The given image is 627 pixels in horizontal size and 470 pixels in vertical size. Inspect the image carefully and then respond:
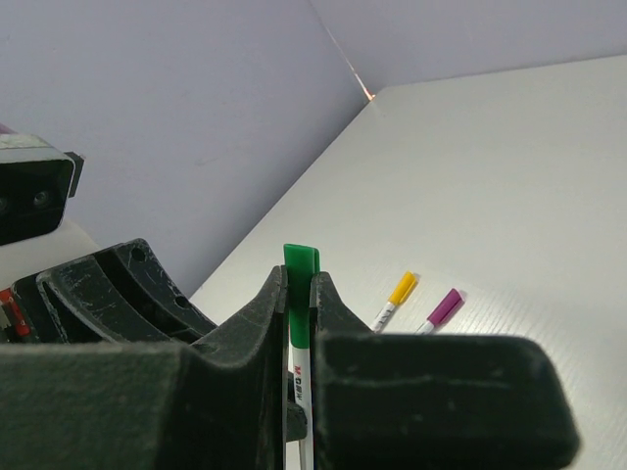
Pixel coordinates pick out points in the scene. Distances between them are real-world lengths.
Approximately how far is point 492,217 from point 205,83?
0.538 meters

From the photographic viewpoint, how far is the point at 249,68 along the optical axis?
72.5 cm

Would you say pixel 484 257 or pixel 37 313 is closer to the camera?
pixel 37 313

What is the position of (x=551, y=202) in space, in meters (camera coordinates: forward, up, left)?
(0.393, 0.031, -0.237)

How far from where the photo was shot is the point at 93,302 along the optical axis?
0.157 m

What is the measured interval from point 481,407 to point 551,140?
0.507m

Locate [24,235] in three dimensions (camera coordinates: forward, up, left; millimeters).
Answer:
(168, -1, 131)

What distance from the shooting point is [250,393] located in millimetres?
61

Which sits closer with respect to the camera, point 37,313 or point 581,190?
point 37,313

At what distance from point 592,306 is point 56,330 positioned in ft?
1.172

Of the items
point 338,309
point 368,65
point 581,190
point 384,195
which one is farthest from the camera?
point 368,65

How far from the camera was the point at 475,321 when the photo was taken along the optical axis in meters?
0.354

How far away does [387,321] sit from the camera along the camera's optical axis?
411 mm

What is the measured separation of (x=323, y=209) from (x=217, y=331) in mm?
556

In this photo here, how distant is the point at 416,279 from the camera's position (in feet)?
1.404

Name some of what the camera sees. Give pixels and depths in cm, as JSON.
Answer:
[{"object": "purple-capped pen", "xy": [442, 308], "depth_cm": 37.2}, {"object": "yellow-capped pen", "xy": [397, 294], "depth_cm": 41.9}]

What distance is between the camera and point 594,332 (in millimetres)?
292

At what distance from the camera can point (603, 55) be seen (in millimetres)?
493
